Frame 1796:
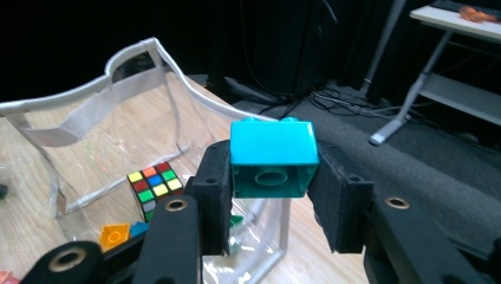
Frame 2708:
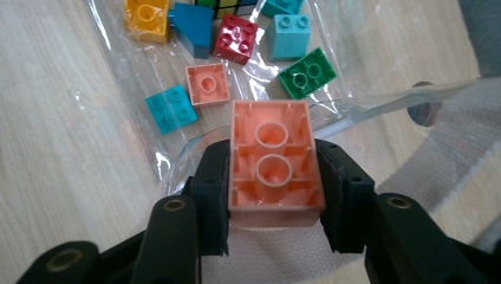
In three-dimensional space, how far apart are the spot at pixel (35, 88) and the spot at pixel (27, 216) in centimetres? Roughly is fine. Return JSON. {"answer_cm": 10}
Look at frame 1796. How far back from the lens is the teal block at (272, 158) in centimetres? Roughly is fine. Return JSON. {"answer_cm": 8}
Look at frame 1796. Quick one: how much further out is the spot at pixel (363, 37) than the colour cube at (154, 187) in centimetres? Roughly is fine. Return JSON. {"answer_cm": 155}
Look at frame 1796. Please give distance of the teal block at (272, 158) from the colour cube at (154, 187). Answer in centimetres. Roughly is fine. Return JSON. {"answer_cm": 28}
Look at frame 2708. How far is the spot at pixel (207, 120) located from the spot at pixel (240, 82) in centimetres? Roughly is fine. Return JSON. {"answer_cm": 5}
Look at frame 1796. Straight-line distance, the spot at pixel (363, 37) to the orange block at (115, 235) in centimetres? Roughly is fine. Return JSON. {"answer_cm": 205}
